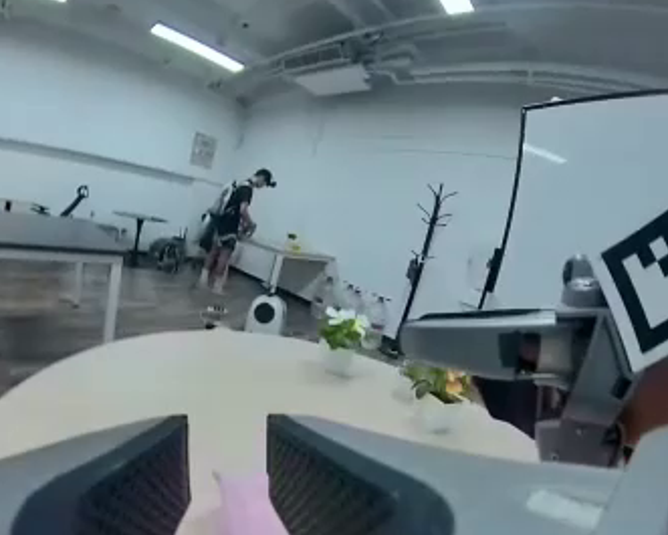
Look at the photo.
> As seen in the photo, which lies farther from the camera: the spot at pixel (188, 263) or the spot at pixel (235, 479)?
The spot at pixel (188, 263)
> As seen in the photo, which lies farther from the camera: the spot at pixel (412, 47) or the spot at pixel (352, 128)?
The spot at pixel (352, 128)
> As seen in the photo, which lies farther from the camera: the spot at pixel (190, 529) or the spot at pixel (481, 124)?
The spot at pixel (481, 124)
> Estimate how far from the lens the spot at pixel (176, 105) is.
3.92 m
